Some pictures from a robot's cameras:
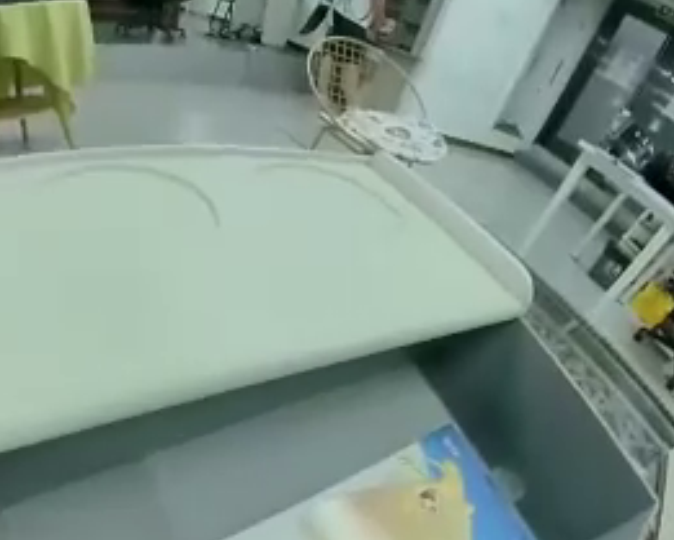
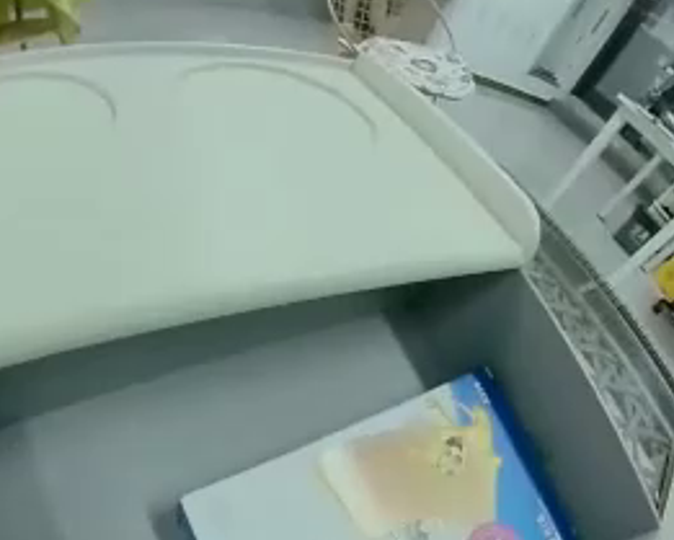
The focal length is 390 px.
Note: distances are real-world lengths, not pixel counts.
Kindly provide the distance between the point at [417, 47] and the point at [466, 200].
The distance of the point at [417, 47] from the point at [466, 200] is about 5.2 feet.
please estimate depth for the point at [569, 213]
The z-distance from the camera to the point at [569, 213] is 7.9 feet.
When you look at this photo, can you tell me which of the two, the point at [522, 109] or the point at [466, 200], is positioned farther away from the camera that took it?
Of the point at [522, 109] and the point at [466, 200], the more remote from the camera is the point at [522, 109].
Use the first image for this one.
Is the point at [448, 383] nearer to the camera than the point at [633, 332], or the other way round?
Looking at the point at [633, 332] and the point at [448, 383], what sits nearer the lens is the point at [448, 383].
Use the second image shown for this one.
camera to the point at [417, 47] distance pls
In camera coordinates, the point at [417, 47] has a depth of 4.8 feet.
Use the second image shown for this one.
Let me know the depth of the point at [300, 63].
The z-distance from the camera to the point at [300, 63] is 0.6 feet.
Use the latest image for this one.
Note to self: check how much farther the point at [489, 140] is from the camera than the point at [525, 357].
Along the depth axis, the point at [489, 140] lies beyond the point at [525, 357] by 8.3 feet.
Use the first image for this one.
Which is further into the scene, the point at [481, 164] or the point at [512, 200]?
When the point at [481, 164] and the point at [512, 200] are compared by camera distance, the farther is the point at [481, 164].
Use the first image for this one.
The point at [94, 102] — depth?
Along the camera's viewing axis, the point at [94, 102] is 7.8 feet out.
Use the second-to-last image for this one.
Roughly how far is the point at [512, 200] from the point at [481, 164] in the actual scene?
The point at [512, 200] and the point at [481, 164] are 2.6 feet apart.
